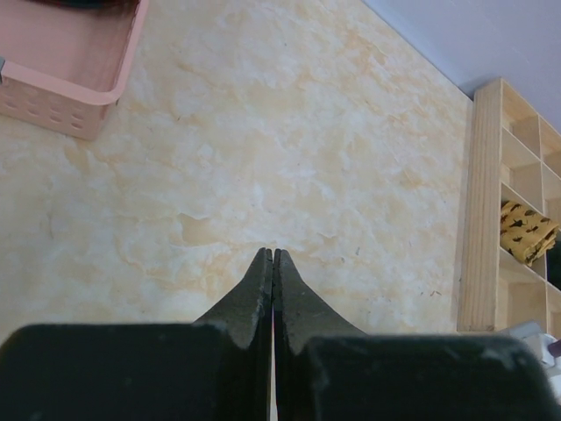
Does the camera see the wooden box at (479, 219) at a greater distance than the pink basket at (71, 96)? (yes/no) Yes
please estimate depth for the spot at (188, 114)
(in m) About 0.366 meters
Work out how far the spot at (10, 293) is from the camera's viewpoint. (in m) About 0.254 meters
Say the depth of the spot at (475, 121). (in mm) About 641 millimeters
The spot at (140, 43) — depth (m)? About 0.360 meters
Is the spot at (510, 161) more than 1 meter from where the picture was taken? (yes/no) No
